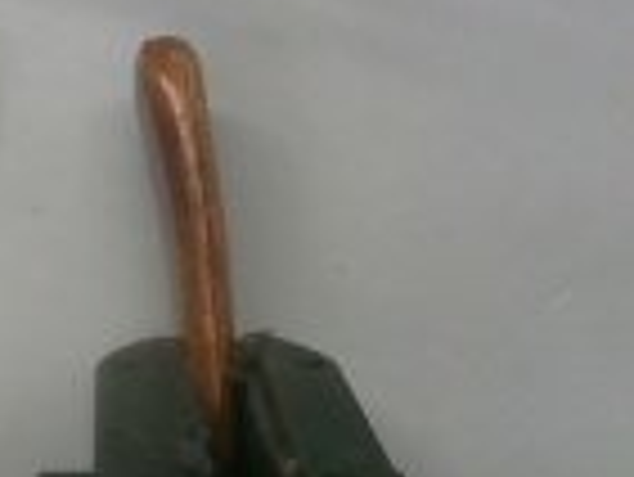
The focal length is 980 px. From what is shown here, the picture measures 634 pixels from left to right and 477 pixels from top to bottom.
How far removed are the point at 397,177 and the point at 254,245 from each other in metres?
0.02

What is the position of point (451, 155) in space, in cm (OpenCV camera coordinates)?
(1.5, -0.9, 12.0)

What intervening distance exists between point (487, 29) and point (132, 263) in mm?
49

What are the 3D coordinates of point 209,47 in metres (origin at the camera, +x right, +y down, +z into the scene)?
(-0.013, -0.023, 0.120)

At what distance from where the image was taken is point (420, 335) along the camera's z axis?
116mm

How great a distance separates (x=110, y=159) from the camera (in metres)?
0.12

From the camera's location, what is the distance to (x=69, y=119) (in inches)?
4.65

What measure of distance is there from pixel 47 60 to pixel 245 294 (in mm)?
38

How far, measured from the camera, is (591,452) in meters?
0.12

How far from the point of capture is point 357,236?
0.12 metres

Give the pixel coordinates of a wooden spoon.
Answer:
[191,195]

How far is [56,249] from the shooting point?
11.6cm

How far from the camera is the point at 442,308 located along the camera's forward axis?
11.7 centimetres

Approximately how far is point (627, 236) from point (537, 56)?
2.3 cm

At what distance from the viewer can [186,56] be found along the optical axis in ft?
0.38
